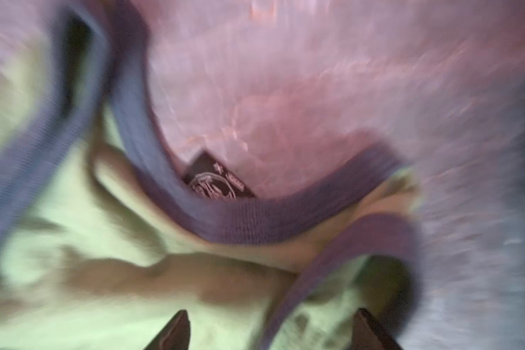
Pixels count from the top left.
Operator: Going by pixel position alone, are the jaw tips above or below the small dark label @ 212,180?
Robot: Below
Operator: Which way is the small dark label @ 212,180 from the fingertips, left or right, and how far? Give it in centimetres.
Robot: Left by 3cm
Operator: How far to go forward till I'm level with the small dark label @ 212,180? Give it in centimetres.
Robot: About 5cm
